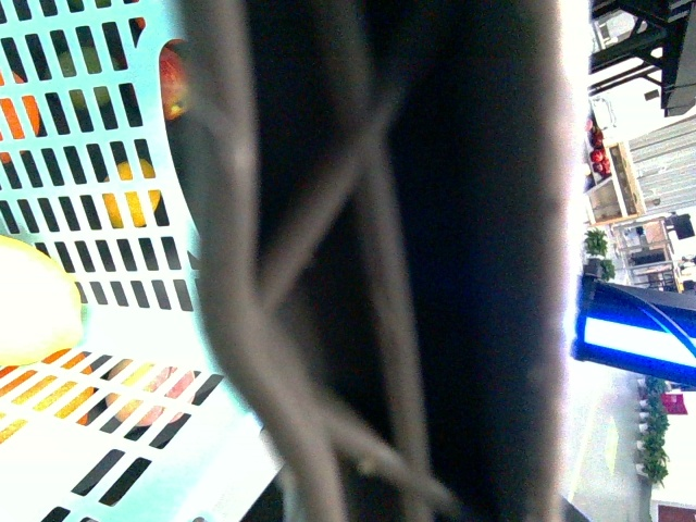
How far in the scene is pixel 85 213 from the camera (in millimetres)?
274

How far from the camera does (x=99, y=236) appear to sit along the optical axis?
0.275m

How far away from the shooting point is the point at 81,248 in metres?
0.283

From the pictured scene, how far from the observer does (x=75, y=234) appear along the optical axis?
278 millimetres

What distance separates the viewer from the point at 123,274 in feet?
0.929

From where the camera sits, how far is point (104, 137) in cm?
25.0

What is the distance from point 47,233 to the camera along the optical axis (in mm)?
281

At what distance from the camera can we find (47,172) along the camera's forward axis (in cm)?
26.7
